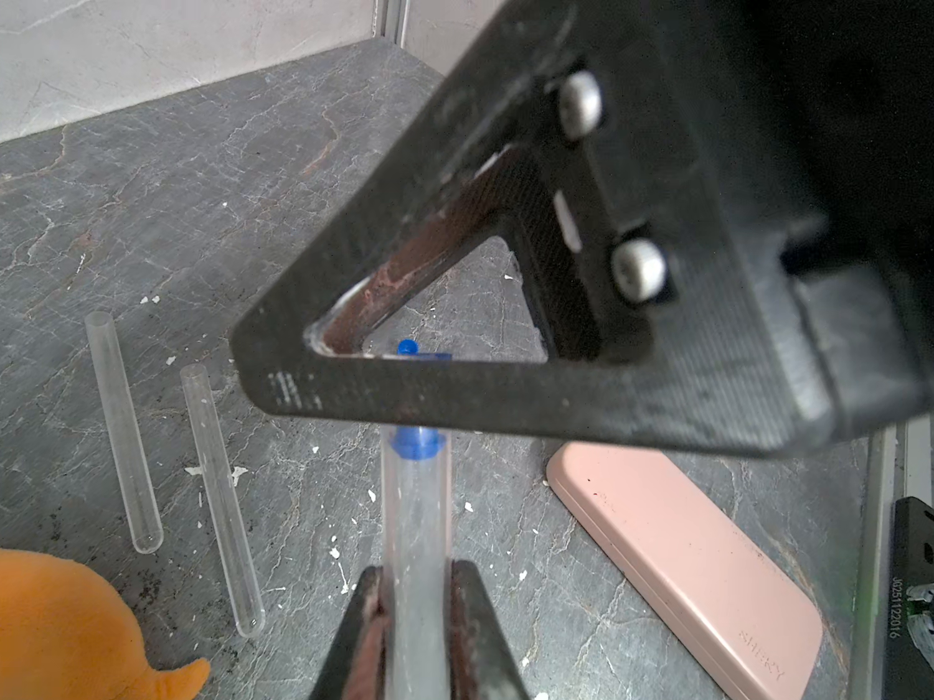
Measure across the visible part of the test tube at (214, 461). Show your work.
Physical span ≈ 15.7 cm
Edges: (192, 365), (254, 635)
Span in pixels = √((254 - 192)² + (635 - 365)²) = 277 px
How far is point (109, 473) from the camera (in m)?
0.237
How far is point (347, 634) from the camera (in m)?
0.073
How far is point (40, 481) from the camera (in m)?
0.228
